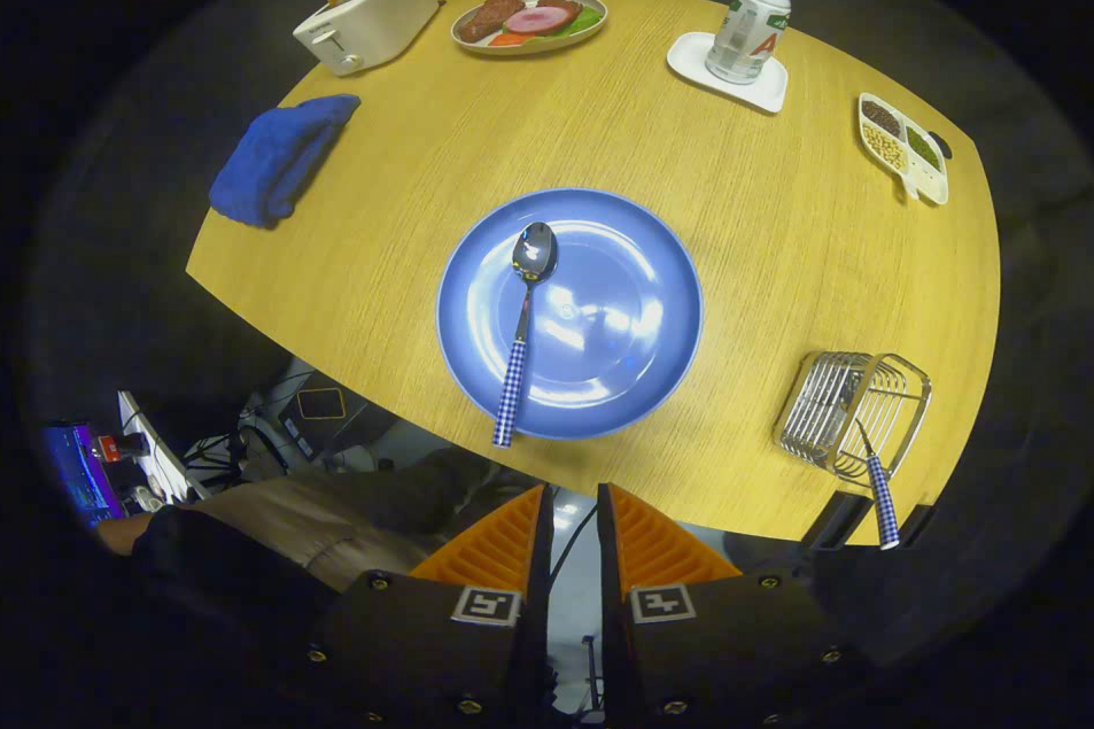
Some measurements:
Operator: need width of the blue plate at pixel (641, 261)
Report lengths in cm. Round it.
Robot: Around 20 centimeters
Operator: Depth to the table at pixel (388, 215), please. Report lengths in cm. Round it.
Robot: Around 31 centimeters
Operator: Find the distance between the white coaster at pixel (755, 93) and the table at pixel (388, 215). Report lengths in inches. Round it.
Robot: Around 17 inches
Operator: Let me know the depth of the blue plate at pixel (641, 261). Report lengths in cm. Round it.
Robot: Around 29 centimeters
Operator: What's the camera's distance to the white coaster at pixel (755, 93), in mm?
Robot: Around 291 millimeters
